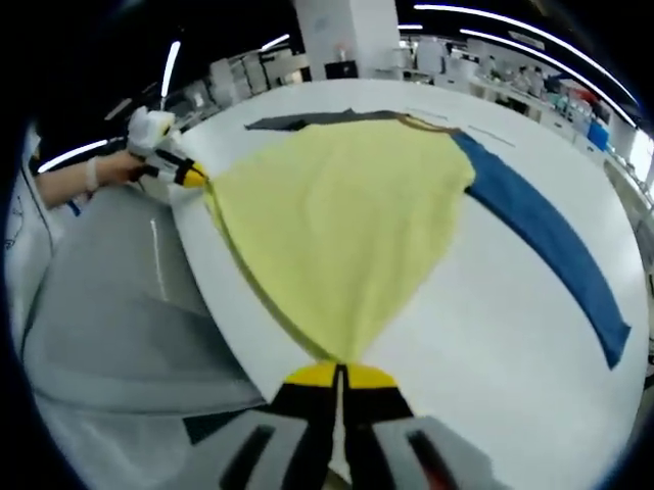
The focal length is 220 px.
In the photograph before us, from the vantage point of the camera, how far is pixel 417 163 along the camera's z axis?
25.2cm

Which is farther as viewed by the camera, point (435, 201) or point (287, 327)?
point (435, 201)

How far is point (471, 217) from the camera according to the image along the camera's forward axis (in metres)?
0.189

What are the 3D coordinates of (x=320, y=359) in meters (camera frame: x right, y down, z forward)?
(-0.011, 0.067, 0.135)

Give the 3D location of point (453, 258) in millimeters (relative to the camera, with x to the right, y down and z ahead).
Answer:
(99, -3, 165)

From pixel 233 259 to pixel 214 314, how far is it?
0.202ft

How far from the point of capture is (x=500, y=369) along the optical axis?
0.105 m

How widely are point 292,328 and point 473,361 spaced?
0.134 metres

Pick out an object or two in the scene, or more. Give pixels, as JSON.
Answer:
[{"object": "blue sleeve", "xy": [552, 244]}]

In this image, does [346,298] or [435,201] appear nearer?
[346,298]

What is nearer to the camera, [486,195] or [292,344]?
[292,344]

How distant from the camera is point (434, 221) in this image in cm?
18.7

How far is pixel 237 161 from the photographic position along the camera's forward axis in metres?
0.360

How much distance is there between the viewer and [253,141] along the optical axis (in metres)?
0.422

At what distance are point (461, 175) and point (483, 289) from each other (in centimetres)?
16.0

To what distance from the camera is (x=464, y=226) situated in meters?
0.184

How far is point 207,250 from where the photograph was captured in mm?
218

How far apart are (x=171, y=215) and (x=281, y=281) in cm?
31.0
